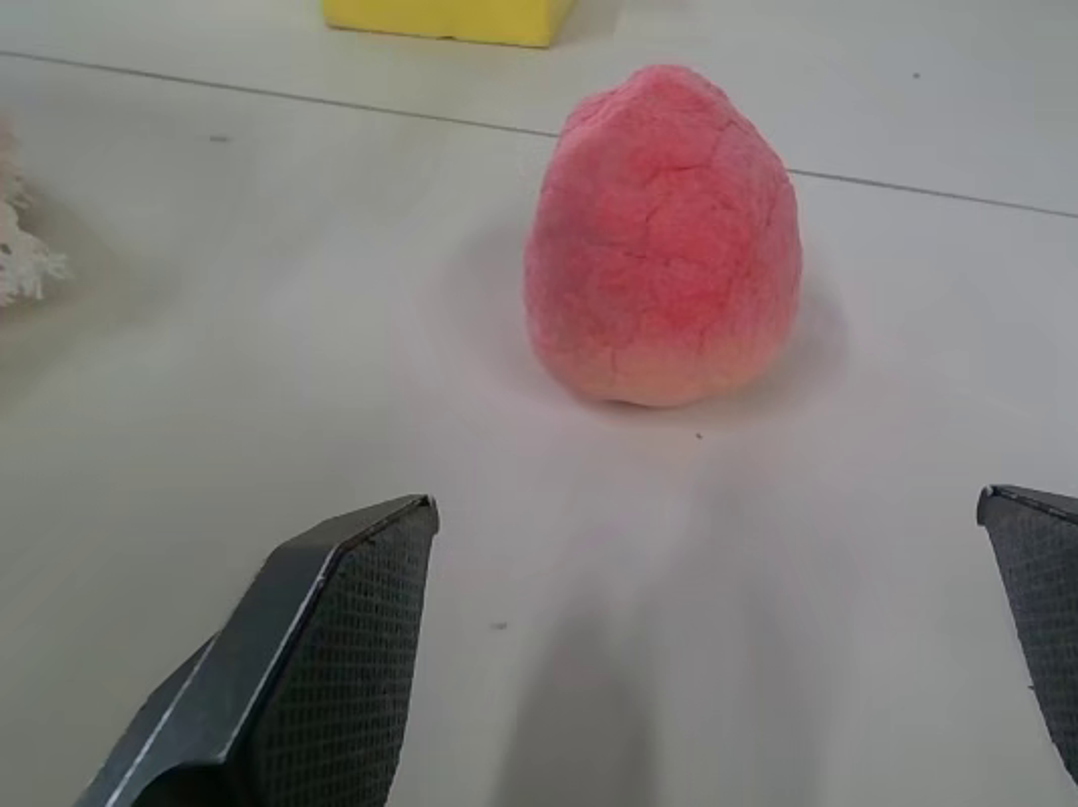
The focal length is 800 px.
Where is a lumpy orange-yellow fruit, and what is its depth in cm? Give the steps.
Location: (661, 253)
Opposite edges: (663, 67), (663, 404)
Apparent size = 404 - 67 = 337 px
True size ≈ 6.4 cm
Distance from the camera = focal length × true size / apparent size = 800 × 6.4 / 337 = 15.2 cm
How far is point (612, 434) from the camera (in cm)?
17.1
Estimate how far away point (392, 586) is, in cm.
8.5
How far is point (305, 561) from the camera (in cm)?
7.2
